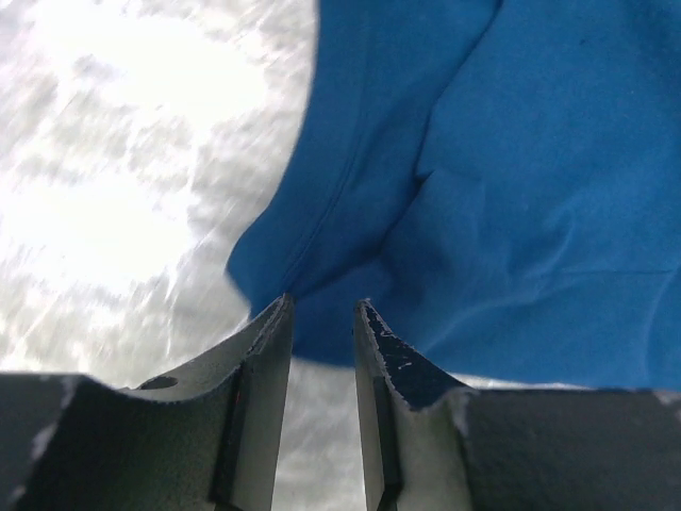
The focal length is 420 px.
camera distance the surface at x=260, y=281 minus the surface at x=32, y=494 = 15cm.
the surface at x=264, y=108 z distance from camera = 16cm.
straight-line distance the surface at x=264, y=108 to the surface at x=175, y=460 = 14cm.
the surface at x=367, y=248 distance from lens = 18cm.
the surface at x=502, y=79 minus the surface at x=175, y=460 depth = 12cm.
depth at the surface at x=27, y=60 = 14cm.
